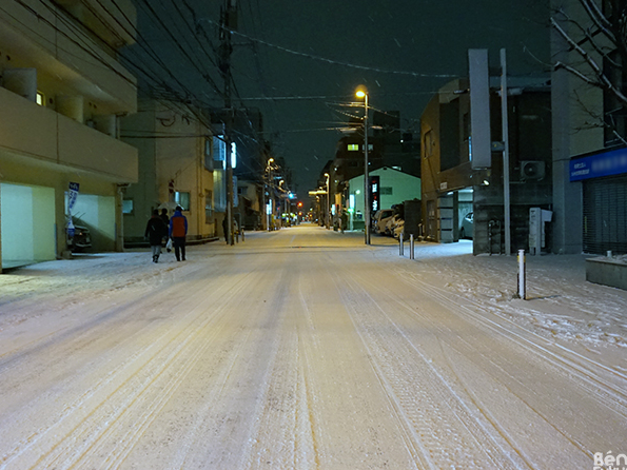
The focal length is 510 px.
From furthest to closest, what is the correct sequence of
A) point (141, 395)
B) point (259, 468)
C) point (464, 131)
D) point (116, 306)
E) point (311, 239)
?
point (311, 239) > point (464, 131) > point (116, 306) > point (141, 395) > point (259, 468)

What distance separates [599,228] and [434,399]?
50.6 ft

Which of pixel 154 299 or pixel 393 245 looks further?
pixel 393 245

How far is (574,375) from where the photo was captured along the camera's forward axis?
194 inches

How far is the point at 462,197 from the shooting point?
31.7m

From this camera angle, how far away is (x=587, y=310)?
806 cm

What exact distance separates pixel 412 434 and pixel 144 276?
11243 millimetres

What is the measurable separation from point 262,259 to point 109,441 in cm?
1586

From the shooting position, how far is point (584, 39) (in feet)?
54.2

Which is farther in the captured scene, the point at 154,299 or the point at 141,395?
the point at 154,299

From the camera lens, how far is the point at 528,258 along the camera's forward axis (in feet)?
56.1

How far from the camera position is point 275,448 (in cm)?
344

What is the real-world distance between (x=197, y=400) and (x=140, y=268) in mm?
12310

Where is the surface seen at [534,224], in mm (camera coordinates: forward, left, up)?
(18227, -7877, 355)

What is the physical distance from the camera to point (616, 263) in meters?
10.1

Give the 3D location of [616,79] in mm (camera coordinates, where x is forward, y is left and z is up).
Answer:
(15604, -9247, 4735)

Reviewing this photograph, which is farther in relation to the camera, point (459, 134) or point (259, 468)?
point (459, 134)

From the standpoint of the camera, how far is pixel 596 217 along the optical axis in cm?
1721

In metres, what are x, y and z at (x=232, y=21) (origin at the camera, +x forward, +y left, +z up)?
(25.20, 4.00, 10.51)

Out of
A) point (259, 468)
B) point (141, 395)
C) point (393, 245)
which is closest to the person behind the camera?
point (259, 468)

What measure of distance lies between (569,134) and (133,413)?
58.8 ft

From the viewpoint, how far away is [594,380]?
4757 mm

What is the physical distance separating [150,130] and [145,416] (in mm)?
28668
